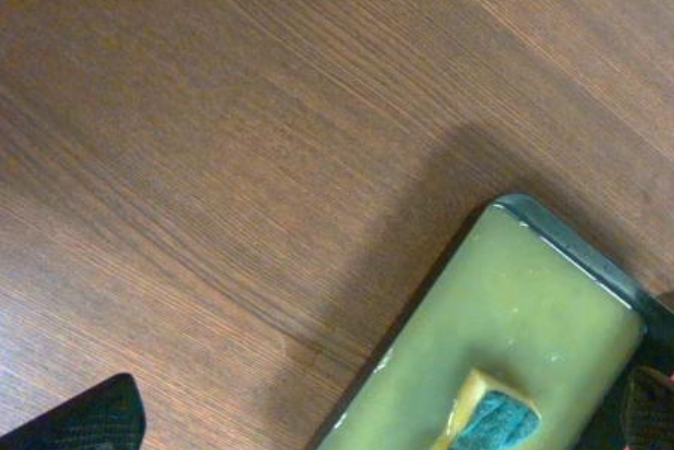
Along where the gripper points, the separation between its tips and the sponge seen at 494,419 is 7 inches.
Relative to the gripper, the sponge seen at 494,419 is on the right.
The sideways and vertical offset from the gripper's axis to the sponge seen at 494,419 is 3 inches to the right and 8 inches down.
